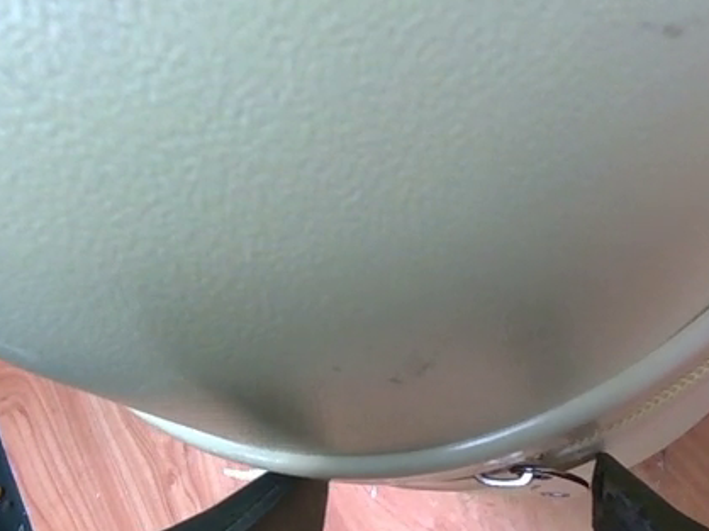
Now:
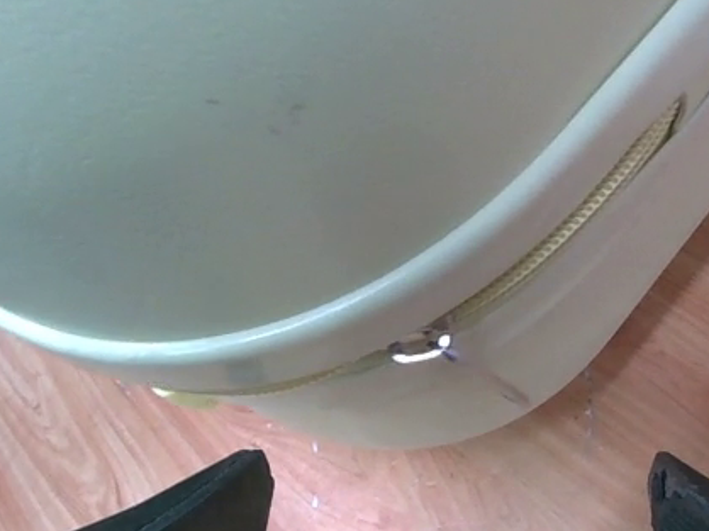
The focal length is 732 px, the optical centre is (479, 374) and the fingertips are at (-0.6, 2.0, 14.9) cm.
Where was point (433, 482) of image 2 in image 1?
[492, 501]
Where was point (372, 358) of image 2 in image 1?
[462, 478]
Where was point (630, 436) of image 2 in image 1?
[696, 497]
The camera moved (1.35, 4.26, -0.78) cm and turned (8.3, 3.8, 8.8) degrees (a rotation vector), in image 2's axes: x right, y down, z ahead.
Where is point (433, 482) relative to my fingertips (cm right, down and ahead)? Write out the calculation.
In image 1: (492, 501)
Lens distortion: small
Without the rotation = (492, 501) rotated by (-8.3, -3.8, -8.8) degrees = (471, 614)
Shift in y = 614 − 482 = 132 px
Pixels from centre = 614 − 374 = 240 px
Depth = (focal length × move down − pixels from centre × move ahead) / shift = (732 × 4.26 − 240 × (-0.78)) / 132 = (3118.32 − (-187.2)) / 132 = 3305.52 / 132 = 25.0 cm
Right of the camera = (x − centre x) × depth / focal length = (433 − 479) × 25.0 / 732 = -1.6 cm
Down from the camera = (y − centre y) × depth / focal length = (482 − 374) × 25.0 / 732 = 3.7 cm
From the fingertips = (right, down, depth) − fingertips = (-1.6, 3.7, 25.0) − (-0.6, 2.0, 14.9) = (-1.0, 1.7, 10.1) cm
Between the fingers? no
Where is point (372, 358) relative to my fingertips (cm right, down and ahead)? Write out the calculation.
In image 1: (462, 478)
Lens distortion: small
Without the rotation = (462, 478) rotated by (-8.3, -3.8, -8.8) degrees = (437, 595)
Shift in y = 595 − 358 = 237 px
Pixels from centre = 595 − 374 = 221 px
Depth = (focal length × move down − pixels from centre × move ahead) / shift = (732 × 4.26 − 221 × (-0.78)) / 237 = (3118.32 − (-172.38)) / 237 = 3290.7 / 237 = 13.9 cm
Right of the camera = (x − centre x) × depth / focal length = (372 − 479) × 13.9 / 732 = -2.0 cm
Down from the camera = (y − centre y) × depth / focal length = (358 − 374) × 13.9 / 732 = -0.3 cm
From the fingertips = (right, down, depth) − fingertips = (-2.0, -0.3, 13.9) − (-0.6, 2.0, 14.9) = (-1.4, -2.3, -1.0) cm
Between the fingers? no
